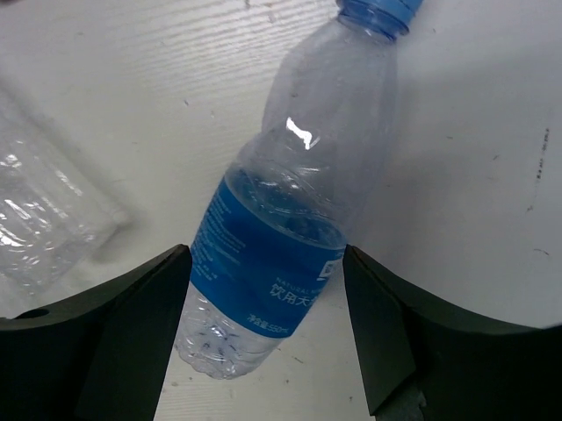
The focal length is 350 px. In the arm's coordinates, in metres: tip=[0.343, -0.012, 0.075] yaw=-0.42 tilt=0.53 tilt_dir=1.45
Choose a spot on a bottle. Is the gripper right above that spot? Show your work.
Bottle: pixel (277, 227)
Where the gripper would land: (273, 238)
Gap right in the picture ≈ 0.002 m
Gap up in the picture ≈ 0.004 m
Picture right, in the arm's axes = (cos(yaw), sin(yaw)) = (cos(-0.42), sin(-0.42)) = (0.913, -0.408)
Picture up, in the arm's axes = (-sin(yaw), cos(yaw)) = (0.408, 0.913)
Move = gap right × picture right + gap up × picture up = 0.002 × (0.913, -0.408) + 0.004 × (0.408, 0.913) = (0.003, 0.003) m
New position = tip + move = (0.343, -0.012) + (0.003, 0.003) = (0.346, -0.009) m
Distance to move = √(0.003² + 0.003²) = 0.004 m
Lined up (within 0.02 m)? 0.004 < 0.02, so yes
